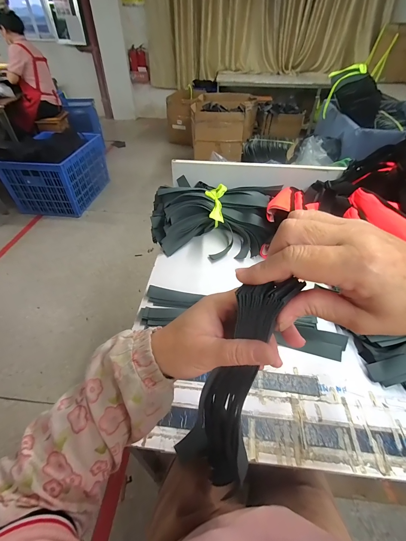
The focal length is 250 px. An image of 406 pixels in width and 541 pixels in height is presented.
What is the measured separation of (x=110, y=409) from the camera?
0.231 m

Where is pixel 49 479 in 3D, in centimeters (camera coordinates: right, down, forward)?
(-13.7, 18.7, 22.5)

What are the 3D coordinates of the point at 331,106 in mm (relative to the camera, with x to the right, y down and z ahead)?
(1128, -1440, 2199)

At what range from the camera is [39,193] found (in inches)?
82.60

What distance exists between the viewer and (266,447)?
1.558ft

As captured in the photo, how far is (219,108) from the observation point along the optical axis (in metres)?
2.335

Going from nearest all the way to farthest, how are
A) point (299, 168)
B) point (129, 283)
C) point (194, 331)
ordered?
point (194, 331) < point (299, 168) < point (129, 283)

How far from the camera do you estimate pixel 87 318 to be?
1.532 meters

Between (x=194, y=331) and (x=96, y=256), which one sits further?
(x=96, y=256)

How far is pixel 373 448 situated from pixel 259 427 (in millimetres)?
213

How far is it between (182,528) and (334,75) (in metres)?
2.990

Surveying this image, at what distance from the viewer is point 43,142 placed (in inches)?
84.00

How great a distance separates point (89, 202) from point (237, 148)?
148.1 cm

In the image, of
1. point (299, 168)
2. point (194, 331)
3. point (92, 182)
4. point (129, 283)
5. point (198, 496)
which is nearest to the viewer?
point (194, 331)

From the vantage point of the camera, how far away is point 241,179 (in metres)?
0.977

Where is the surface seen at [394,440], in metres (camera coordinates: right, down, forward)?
(0.368, 0.327, 0.484)

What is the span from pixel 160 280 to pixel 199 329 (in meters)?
0.554

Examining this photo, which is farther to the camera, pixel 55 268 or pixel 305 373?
pixel 55 268

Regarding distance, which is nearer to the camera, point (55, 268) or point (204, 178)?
point (204, 178)

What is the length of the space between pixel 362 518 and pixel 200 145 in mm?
2608

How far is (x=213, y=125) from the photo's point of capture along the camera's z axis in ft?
7.204

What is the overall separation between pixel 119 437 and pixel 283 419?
0.382 m

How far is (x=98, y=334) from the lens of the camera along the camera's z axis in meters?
1.437
